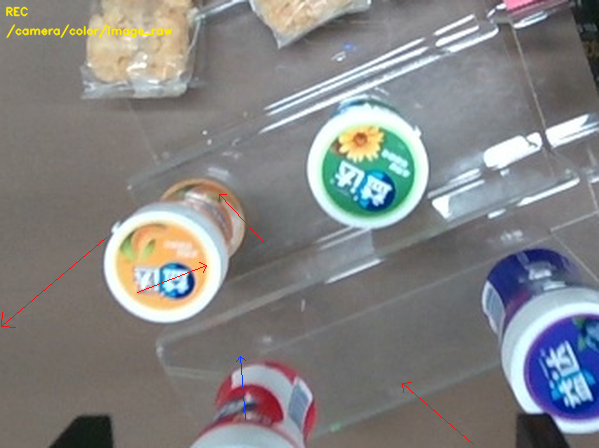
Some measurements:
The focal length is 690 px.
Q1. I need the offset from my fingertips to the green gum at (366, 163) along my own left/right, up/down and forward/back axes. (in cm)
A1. right by 1.0 cm; up by 4.2 cm; forward by 16.3 cm

